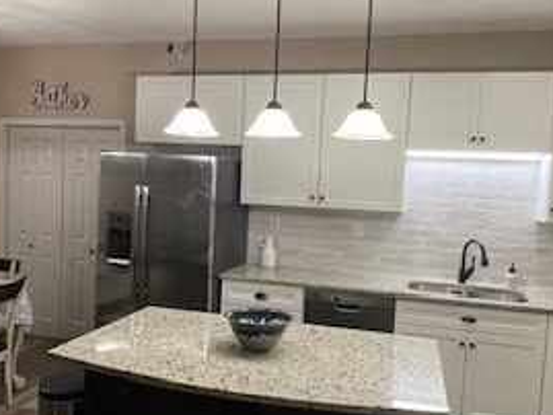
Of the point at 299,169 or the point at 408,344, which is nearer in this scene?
the point at 408,344

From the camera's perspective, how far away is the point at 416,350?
241cm

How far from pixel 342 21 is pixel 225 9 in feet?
2.71

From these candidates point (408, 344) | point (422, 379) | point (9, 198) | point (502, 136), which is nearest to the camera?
point (422, 379)

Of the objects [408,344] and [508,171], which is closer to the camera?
[408,344]

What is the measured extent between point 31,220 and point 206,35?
7.92 ft

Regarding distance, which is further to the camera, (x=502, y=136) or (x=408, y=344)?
(x=502, y=136)

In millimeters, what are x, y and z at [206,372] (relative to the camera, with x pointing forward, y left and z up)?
(1953, 261, -610)

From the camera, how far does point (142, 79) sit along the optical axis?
4.34m

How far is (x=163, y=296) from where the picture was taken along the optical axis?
12.6 feet

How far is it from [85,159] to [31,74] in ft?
3.10

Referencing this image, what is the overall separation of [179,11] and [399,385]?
2.83 meters

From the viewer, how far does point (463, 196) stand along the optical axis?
13.0ft

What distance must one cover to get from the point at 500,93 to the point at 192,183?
7.22 ft

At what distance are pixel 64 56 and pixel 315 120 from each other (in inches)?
97.1

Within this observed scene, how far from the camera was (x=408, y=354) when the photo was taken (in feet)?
7.69

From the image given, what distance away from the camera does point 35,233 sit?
4970 millimetres

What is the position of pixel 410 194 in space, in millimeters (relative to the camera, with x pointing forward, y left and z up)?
(4037, -998, 102)

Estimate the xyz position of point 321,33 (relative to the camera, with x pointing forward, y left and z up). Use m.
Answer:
(4.07, -0.34, 1.32)

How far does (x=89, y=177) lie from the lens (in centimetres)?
481

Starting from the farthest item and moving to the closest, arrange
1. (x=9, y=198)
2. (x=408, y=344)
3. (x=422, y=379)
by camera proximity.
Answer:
(x=9, y=198) → (x=408, y=344) → (x=422, y=379)

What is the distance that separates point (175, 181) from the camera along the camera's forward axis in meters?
3.82

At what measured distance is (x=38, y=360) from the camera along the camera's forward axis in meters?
4.42
